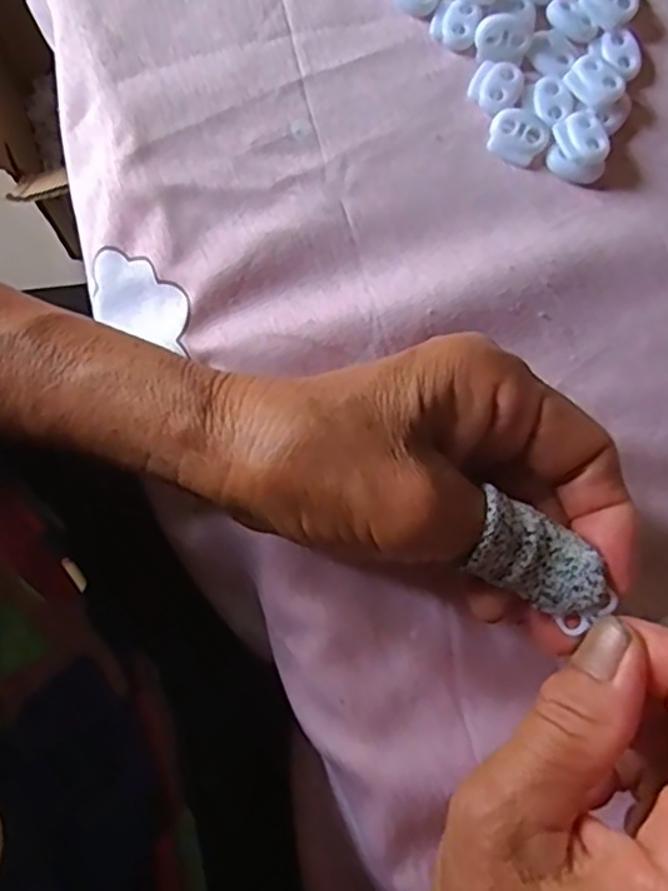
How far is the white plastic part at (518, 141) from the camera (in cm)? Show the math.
Endpoints: (491, 120), (544, 150)
Actual size ≈ 2.4 cm
Size in pixels = √((544 - 491)² + (150 - 120)²) = 61 px
Focal length ≈ 730 px
Depth = focal length × actual size / size in pixels = 730 × 2.4 / 61 = 28.7 cm
